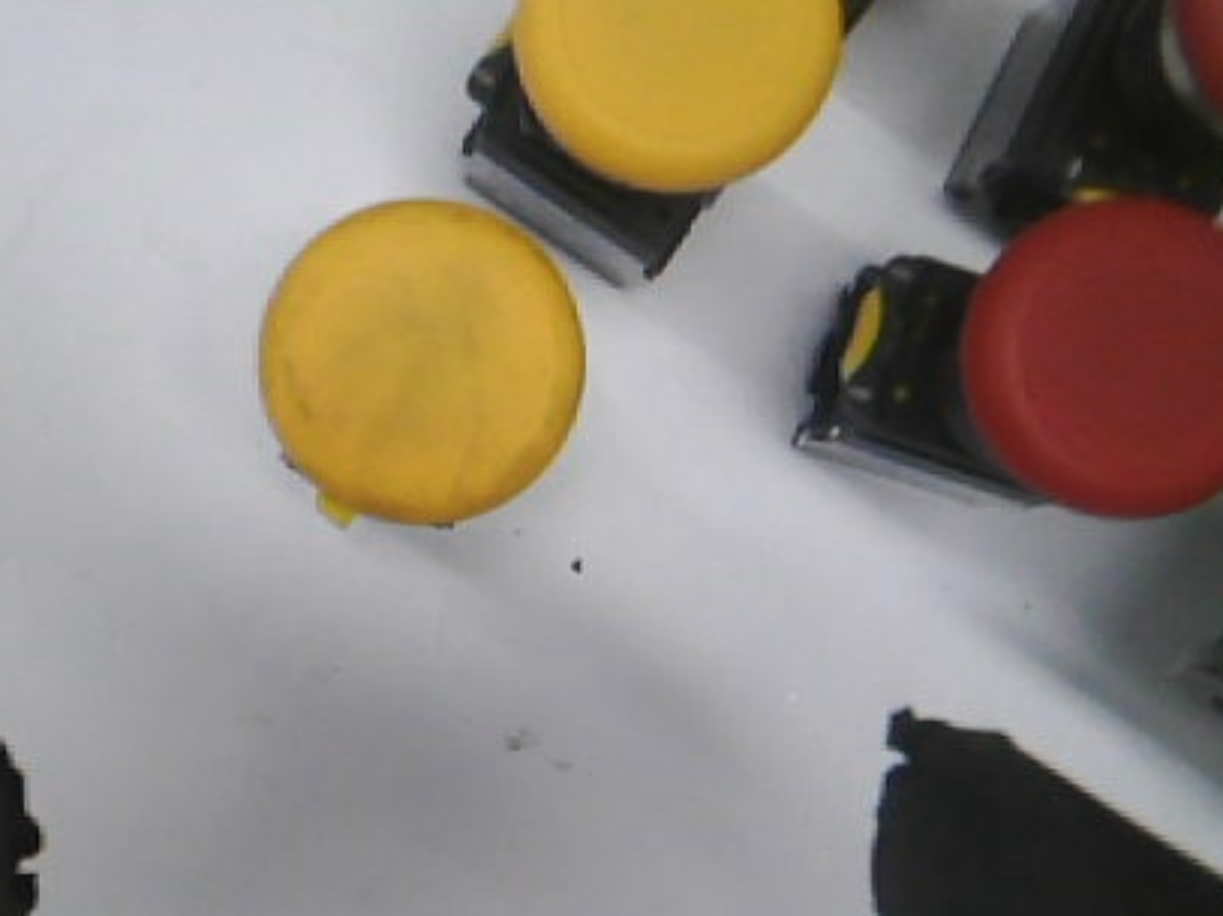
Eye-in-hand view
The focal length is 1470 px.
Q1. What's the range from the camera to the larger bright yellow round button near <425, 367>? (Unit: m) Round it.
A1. Roughly 0.17 m.

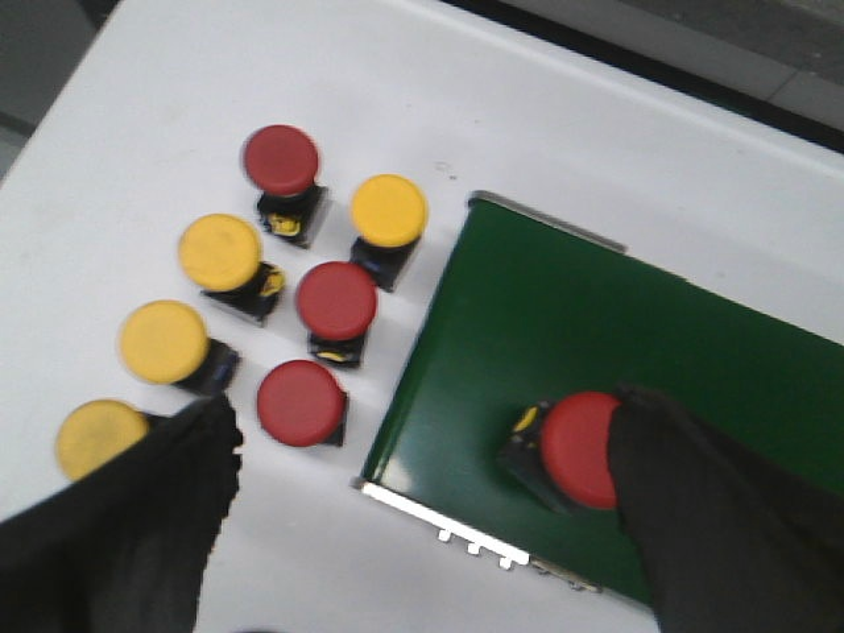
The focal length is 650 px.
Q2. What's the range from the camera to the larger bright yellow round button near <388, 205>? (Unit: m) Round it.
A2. Roughly 0.31 m.

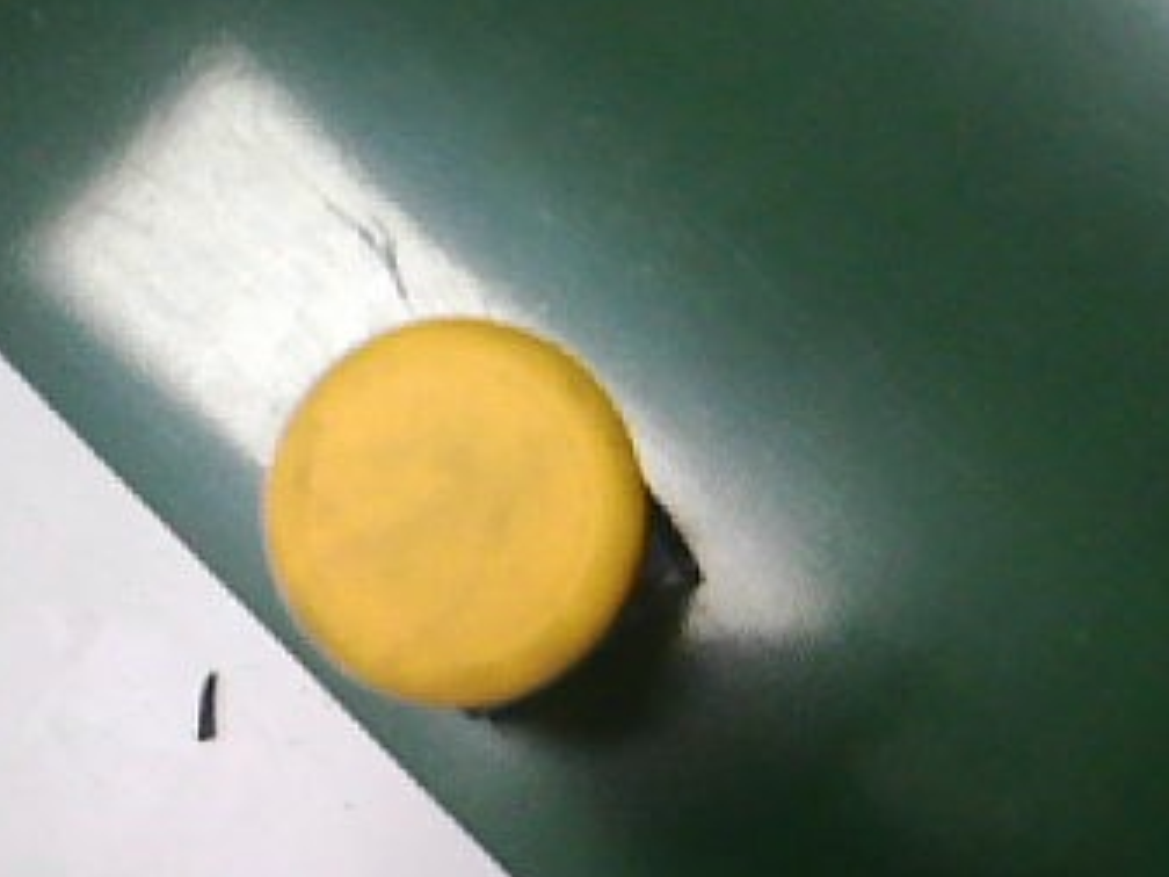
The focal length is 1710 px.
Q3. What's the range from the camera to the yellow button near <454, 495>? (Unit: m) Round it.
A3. Roughly 0.12 m.

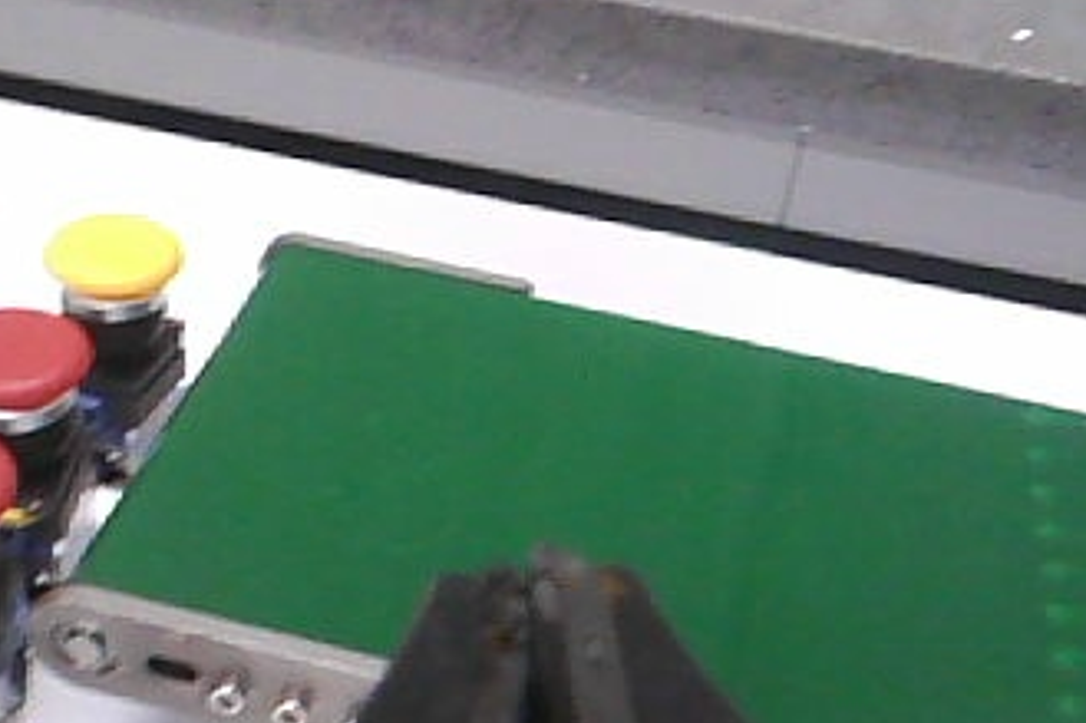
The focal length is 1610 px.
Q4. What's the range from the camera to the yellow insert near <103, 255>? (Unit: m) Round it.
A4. Roughly 0.45 m.

